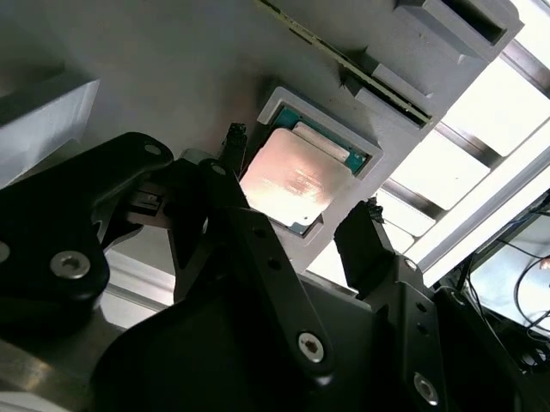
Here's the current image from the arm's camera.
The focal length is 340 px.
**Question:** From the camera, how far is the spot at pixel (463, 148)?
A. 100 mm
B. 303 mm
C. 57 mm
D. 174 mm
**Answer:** D

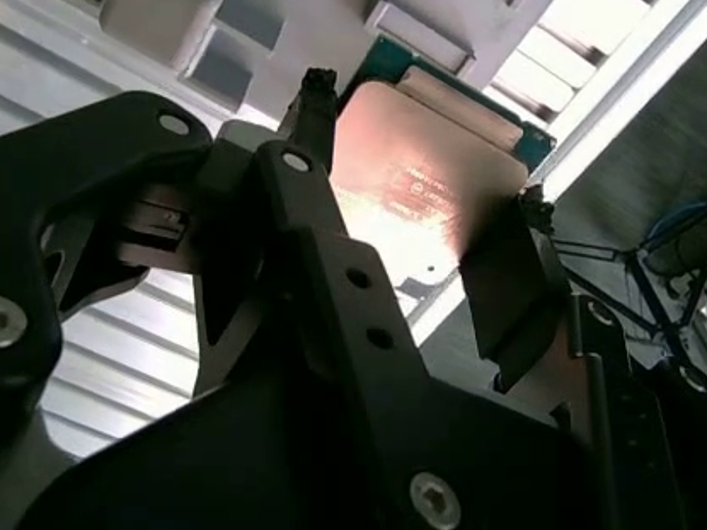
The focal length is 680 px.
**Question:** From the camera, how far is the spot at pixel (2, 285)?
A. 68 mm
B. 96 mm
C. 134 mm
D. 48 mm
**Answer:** A

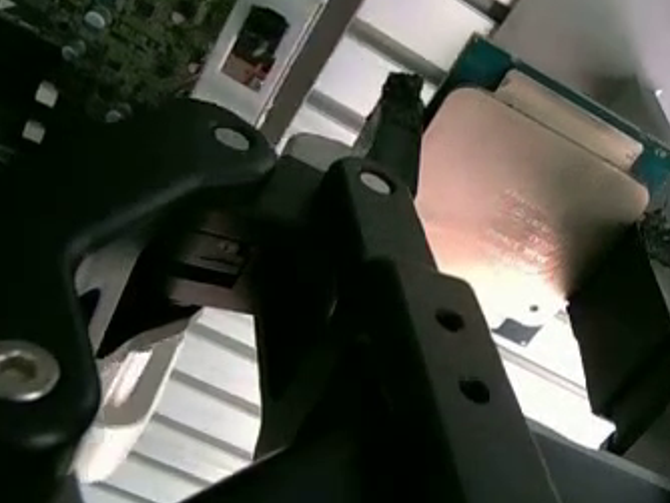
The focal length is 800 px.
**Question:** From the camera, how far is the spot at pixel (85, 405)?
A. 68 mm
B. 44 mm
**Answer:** A

